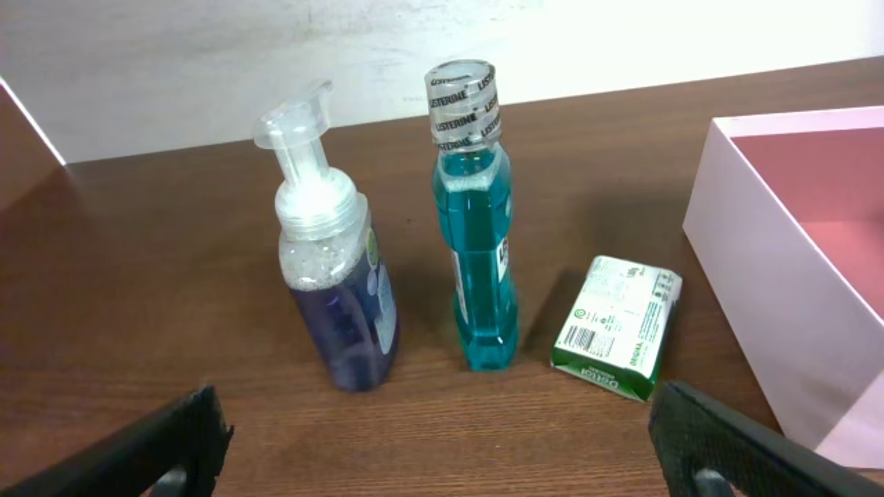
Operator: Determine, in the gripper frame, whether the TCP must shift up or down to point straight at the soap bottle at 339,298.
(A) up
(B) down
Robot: B
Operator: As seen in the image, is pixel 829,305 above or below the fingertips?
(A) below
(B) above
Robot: B
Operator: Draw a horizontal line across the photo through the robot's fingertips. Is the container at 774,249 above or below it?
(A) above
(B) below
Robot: A
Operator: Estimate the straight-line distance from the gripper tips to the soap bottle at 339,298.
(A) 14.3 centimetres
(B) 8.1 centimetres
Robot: A
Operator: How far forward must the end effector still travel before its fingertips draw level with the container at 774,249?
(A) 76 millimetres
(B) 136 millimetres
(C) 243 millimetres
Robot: B
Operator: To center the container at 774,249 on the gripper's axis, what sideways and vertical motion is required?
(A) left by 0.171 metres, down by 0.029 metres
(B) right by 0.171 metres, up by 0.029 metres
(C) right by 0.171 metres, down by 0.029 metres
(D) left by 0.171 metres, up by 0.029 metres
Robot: C
